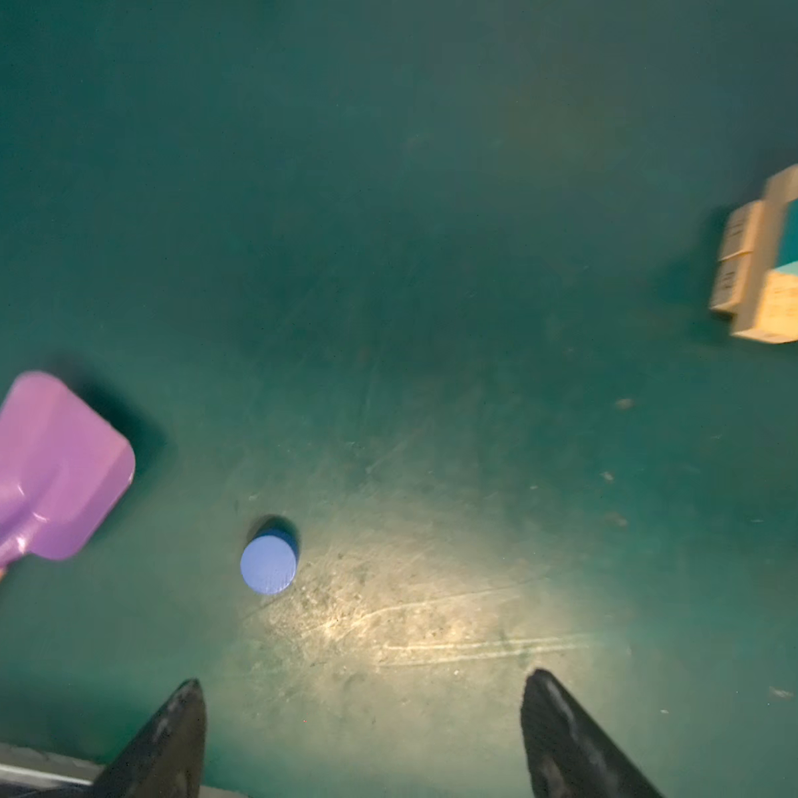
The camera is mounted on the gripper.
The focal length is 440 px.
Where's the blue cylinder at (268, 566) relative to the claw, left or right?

left

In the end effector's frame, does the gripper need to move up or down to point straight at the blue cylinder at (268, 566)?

down

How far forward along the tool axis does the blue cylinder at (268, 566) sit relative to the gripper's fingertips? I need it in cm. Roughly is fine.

12

